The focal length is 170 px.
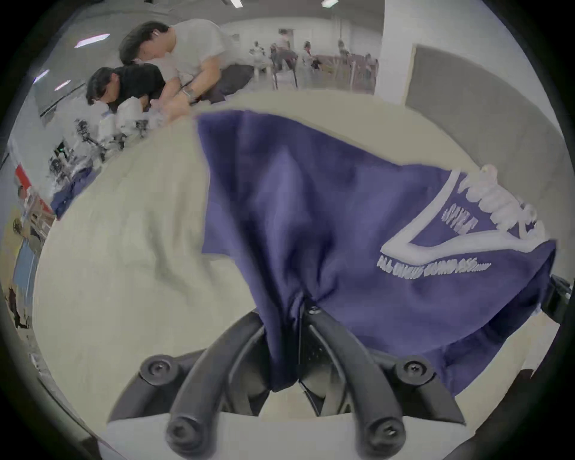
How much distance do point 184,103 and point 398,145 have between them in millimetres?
810

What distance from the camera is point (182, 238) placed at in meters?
0.20

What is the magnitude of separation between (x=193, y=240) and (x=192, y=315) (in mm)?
96

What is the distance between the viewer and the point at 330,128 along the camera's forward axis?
389 millimetres

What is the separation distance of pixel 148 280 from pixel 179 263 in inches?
2.15

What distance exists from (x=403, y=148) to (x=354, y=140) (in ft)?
0.47

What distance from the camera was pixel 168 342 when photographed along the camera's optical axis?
0.13 meters

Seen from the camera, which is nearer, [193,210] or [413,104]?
[193,210]

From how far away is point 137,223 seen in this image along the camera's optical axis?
0.728ft

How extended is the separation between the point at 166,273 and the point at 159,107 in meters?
0.75

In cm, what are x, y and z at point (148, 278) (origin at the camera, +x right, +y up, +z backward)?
(-18.5, -6.3, -17.1)

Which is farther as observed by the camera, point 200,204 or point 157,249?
point 200,204

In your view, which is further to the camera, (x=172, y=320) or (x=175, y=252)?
(x=175, y=252)

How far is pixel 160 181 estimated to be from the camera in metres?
0.28

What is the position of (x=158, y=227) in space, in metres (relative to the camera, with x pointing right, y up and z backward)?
(-0.201, 0.005, -0.216)

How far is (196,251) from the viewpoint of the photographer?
0.639ft

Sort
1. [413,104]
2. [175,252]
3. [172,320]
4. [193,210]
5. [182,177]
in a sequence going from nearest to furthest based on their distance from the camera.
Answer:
[172,320], [175,252], [193,210], [182,177], [413,104]

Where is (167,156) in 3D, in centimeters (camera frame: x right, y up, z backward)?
(-31.5, 19.4, -34.7)

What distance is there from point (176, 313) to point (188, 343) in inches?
1.46

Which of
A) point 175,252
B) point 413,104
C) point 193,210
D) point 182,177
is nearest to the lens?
point 175,252

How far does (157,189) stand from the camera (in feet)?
0.89

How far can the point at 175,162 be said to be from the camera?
32.0 cm

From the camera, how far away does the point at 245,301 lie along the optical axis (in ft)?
0.54
